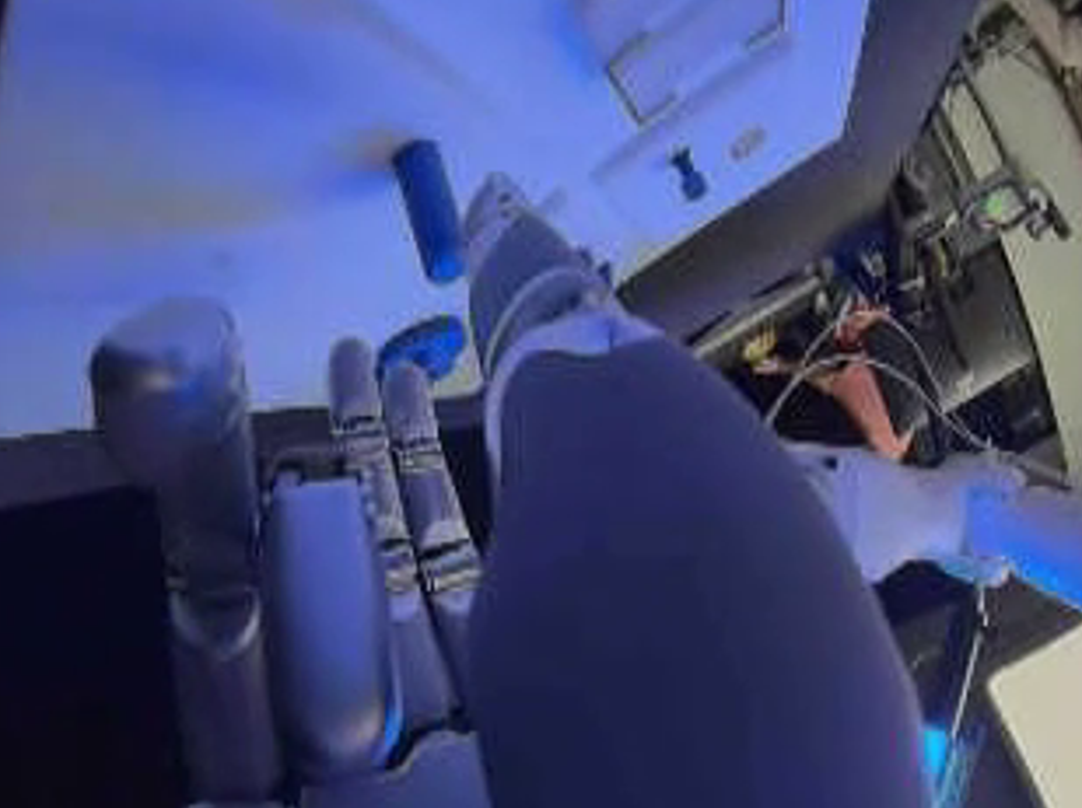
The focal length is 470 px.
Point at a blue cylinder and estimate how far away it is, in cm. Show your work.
Position in the image: (421, 173)
Edges: (412, 141), (450, 283)
Size in pixels = √((450 − 412)² + (283 − 141)²) = 147 px
Actual size ≈ 4.4 cm
Depth = focal length × actual size ÷ size in pixels = 470 × 4.4 ÷ 147 = 14.1 cm
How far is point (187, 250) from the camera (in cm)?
13.0
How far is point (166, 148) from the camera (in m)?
0.096
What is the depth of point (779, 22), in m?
0.133
